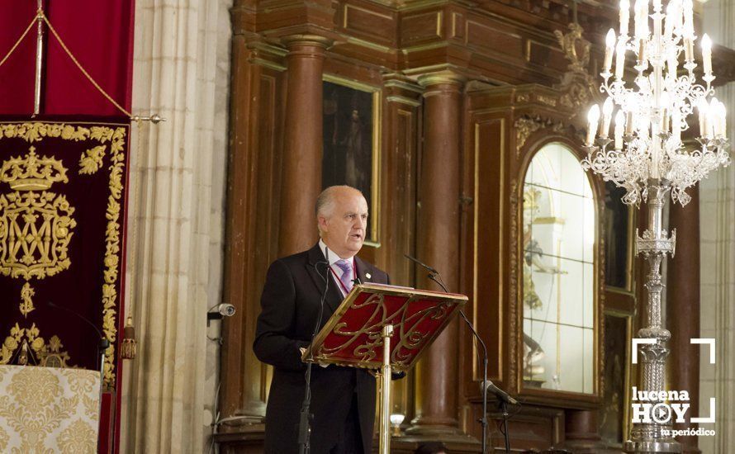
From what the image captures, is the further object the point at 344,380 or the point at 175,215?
the point at 175,215

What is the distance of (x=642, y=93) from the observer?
14.0 metres

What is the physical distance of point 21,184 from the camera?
35.8 ft

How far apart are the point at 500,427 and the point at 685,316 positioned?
4.95m

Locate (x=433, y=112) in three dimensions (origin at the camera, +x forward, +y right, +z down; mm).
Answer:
(14170, 440, -766)

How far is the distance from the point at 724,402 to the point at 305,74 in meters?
6.17

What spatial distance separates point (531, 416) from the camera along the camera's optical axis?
1507cm

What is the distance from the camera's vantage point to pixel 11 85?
446 inches

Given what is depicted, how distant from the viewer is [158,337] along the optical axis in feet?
36.9

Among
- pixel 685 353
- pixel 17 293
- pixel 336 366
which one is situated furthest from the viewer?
pixel 685 353

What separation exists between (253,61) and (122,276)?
2403 millimetres

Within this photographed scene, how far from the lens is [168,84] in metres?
11.5

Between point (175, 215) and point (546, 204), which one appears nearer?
point (175, 215)

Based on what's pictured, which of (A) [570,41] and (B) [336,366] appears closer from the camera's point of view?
(B) [336,366]

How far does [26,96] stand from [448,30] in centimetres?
350

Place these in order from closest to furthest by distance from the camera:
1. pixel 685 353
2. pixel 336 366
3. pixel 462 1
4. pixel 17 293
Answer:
pixel 336 366
pixel 17 293
pixel 462 1
pixel 685 353

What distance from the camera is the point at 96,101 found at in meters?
11.4

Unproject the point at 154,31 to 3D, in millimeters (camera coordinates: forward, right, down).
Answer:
(11648, -1175, -1075)

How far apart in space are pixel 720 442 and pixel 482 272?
13.0ft

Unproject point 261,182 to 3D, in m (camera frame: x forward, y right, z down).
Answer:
(12.83, -0.64, -0.27)

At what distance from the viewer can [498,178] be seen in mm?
14170

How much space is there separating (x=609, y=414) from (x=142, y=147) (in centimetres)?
609

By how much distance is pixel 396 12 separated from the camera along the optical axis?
46.5 feet
